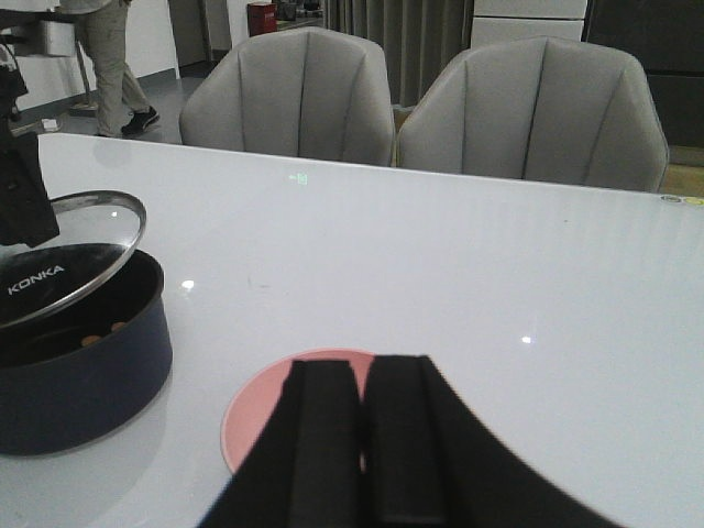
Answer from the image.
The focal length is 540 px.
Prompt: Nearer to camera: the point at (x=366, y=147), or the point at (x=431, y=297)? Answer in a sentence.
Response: Looking at the point at (x=366, y=147) and the point at (x=431, y=297), the camera sits closer to the point at (x=431, y=297).

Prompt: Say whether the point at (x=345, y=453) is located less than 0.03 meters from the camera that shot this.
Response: No.

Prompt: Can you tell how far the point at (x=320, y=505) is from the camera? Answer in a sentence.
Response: Looking through the camera, the point at (x=320, y=505) is about 0.072 meters away.

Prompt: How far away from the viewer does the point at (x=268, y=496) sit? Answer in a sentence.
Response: Along the camera's viewing axis, the point at (x=268, y=496) is 0.072 meters out.

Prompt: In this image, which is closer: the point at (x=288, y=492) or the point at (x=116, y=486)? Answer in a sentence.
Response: Comparing the point at (x=288, y=492) and the point at (x=116, y=486), the smaller distance from the camera belongs to the point at (x=288, y=492).

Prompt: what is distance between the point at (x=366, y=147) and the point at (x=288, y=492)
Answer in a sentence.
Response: Measured point to point, the point at (x=366, y=147) and the point at (x=288, y=492) are 1.070 meters apart.

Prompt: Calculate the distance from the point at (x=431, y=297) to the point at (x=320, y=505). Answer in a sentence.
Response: The point at (x=431, y=297) and the point at (x=320, y=505) sit about 0.501 meters from each other.

